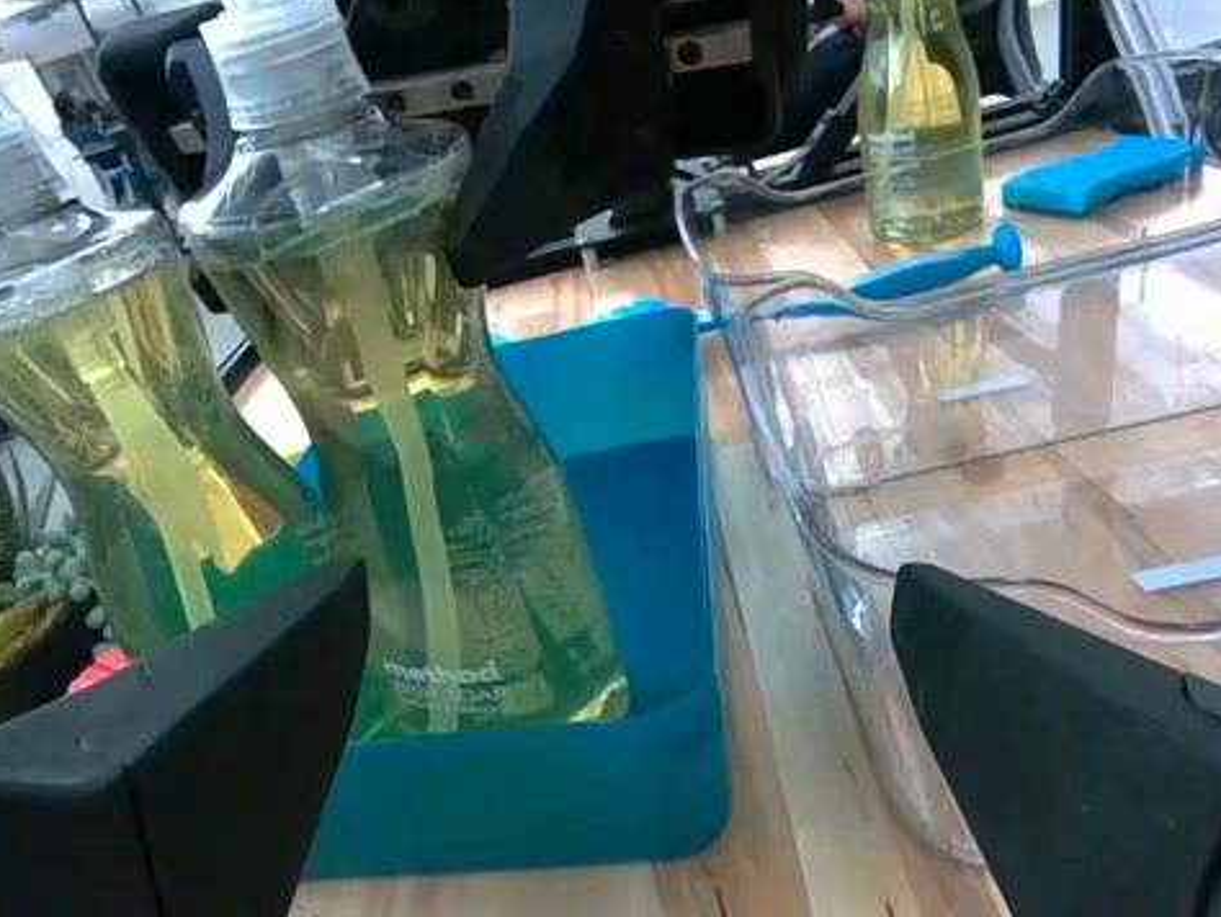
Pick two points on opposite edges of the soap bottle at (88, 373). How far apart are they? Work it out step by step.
True span ≈ 5.3 cm
Opposite edges: (11, 424), (194, 304)
Span in pixels = √((194 - 11)² + (424 - 304)²) = 219 px
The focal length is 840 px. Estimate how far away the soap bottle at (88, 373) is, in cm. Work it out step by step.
Distance from the camera = focal length · true span / span in pixels = 840 · 5.3 / 219 = 20.3 cm
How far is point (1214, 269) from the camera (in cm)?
32.7
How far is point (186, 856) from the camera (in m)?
0.063
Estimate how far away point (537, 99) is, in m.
0.182
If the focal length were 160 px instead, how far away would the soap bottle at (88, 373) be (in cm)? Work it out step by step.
Distance from the camera = focal length · true span / span in pixels = 160 · 5.3 / 219 = 3.9 cm
